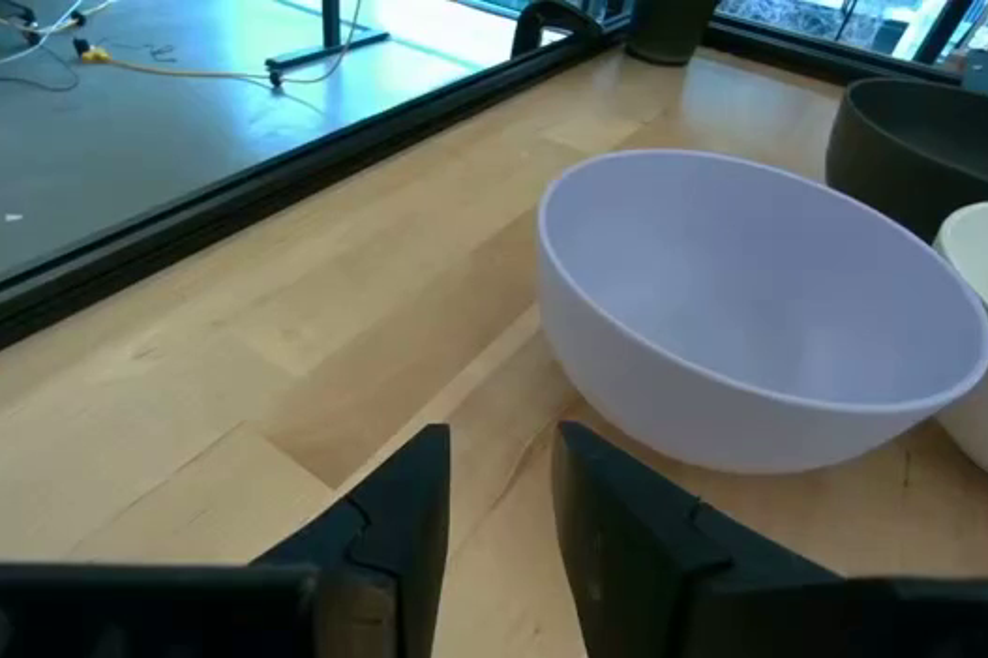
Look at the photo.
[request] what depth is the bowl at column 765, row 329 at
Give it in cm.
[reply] 27.3
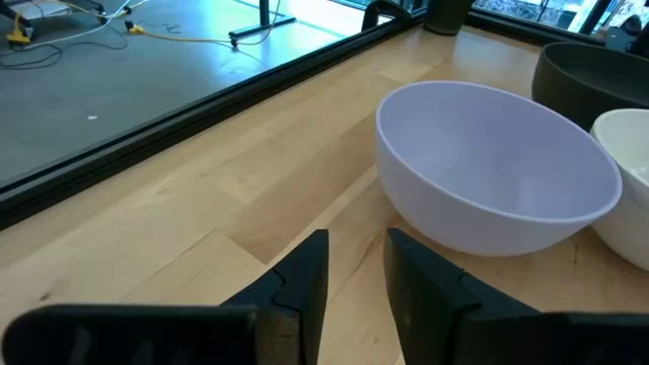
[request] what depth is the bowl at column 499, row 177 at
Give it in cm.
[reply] 27.3
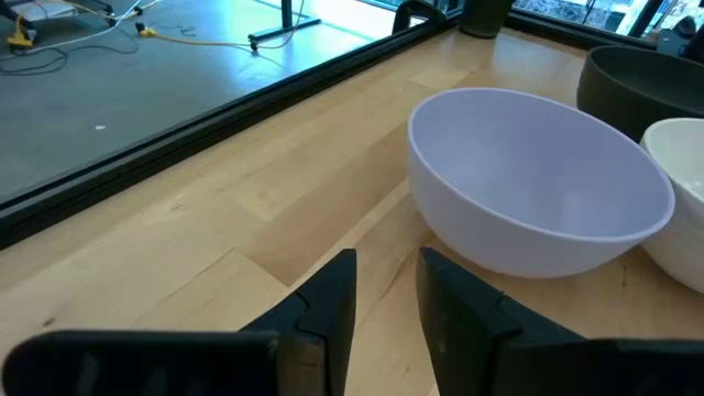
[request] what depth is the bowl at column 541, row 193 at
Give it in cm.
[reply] 27.3
